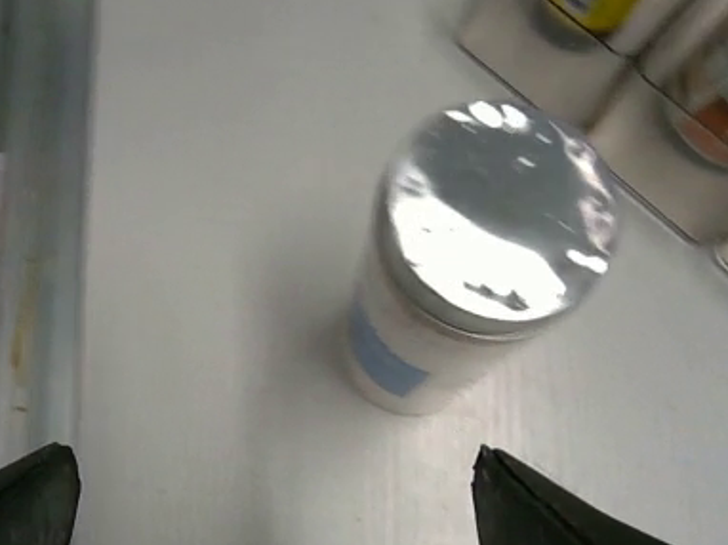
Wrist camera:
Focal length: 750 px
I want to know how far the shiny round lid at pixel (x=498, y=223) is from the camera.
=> 0.176 meters or so.
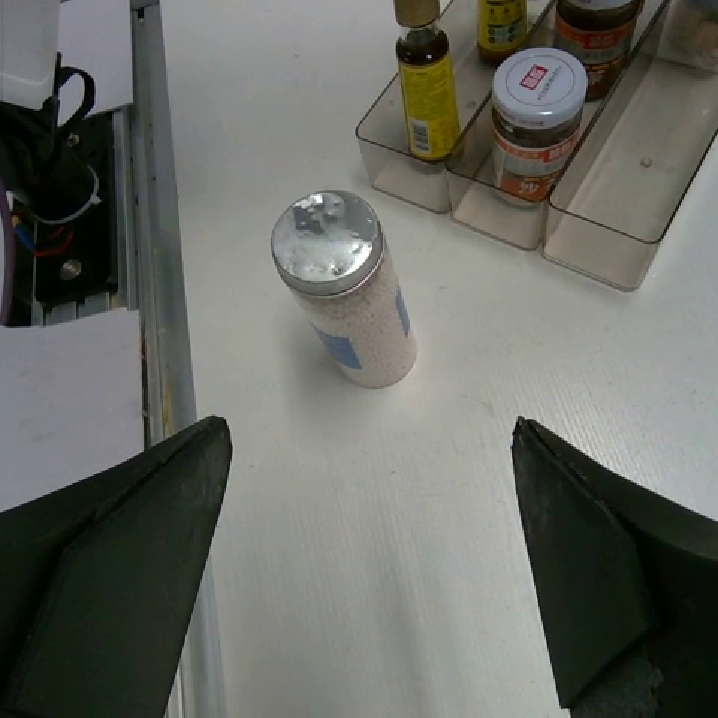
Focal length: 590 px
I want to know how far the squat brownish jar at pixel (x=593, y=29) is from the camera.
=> 0.430 meters or so.
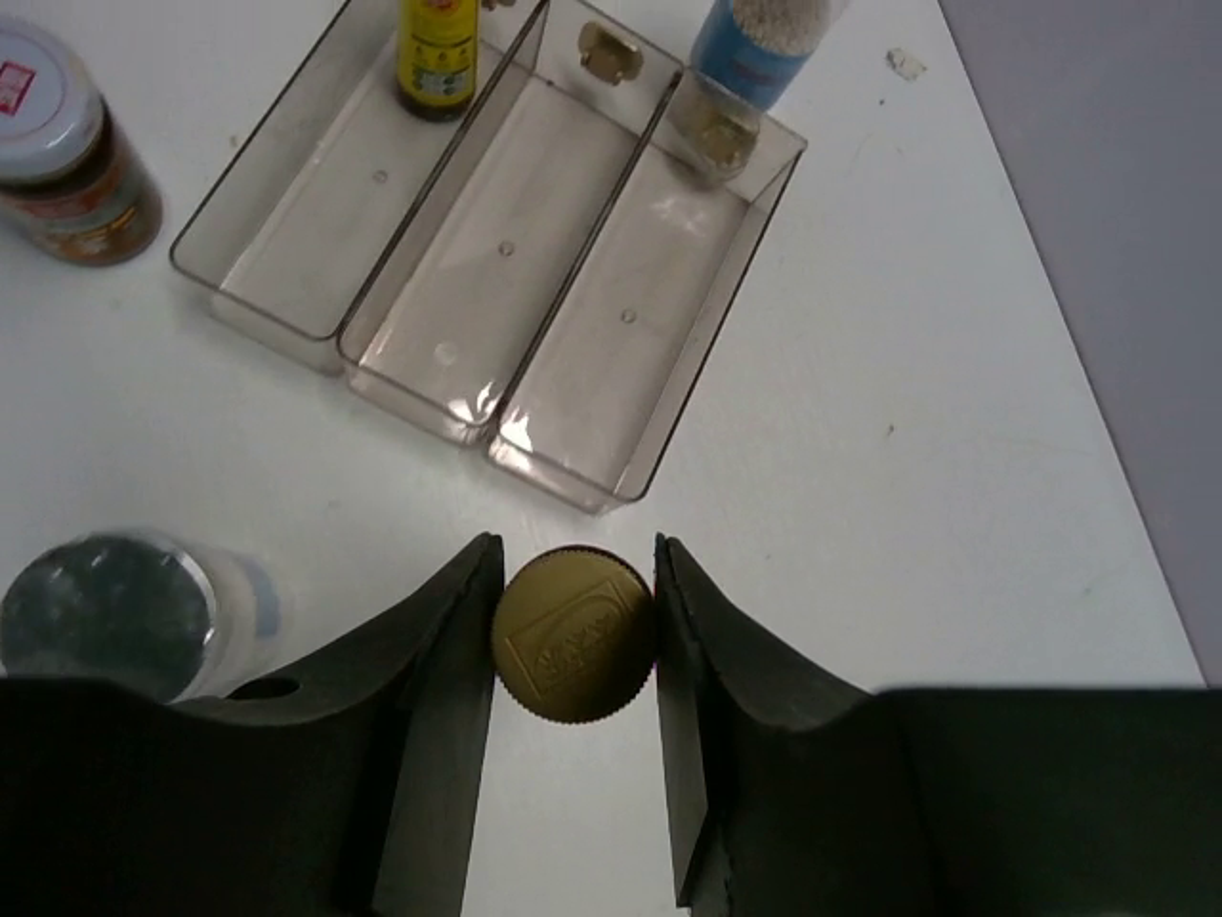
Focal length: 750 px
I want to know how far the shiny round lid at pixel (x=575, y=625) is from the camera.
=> 0.122 meters or so.
